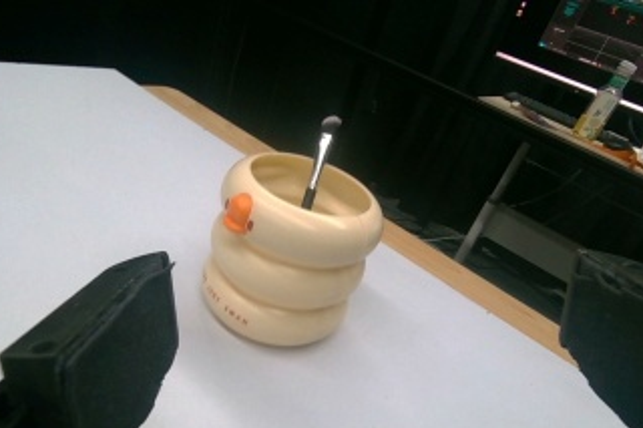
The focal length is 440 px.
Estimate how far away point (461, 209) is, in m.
2.166
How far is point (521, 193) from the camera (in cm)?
177.4
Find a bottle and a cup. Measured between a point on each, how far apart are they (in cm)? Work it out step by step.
Bottle: at (593, 119), depth ≈ 117.6 cm
Cup: at (286, 264), depth ≈ 25.0 cm
Gap in the image plane ≈ 81.4 cm
Depth gap = 117.6 - 25.0 = 92.6 cm
Distance = √(gap in the image plane² + depth gap²) = √(81.4² + 92.6²) = 123.3 cm
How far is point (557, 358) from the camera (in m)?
0.385
